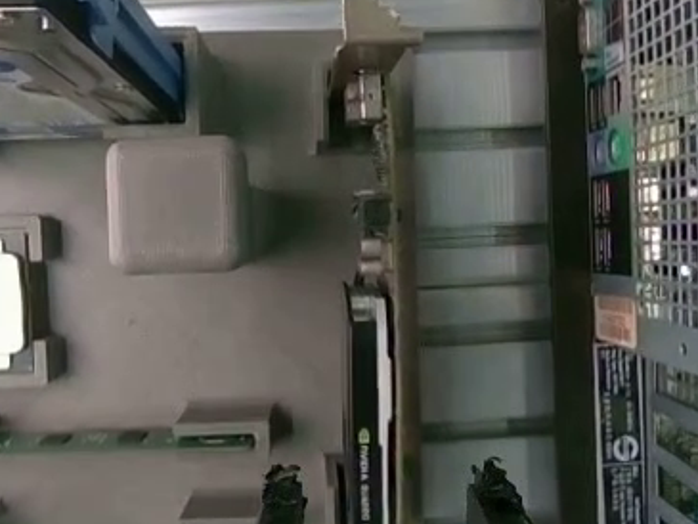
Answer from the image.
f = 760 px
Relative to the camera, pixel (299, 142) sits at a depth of 30.0 cm.
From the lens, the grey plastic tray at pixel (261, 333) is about 30.1 cm away.
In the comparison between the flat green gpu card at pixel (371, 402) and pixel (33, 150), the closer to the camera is the flat green gpu card at pixel (371, 402).
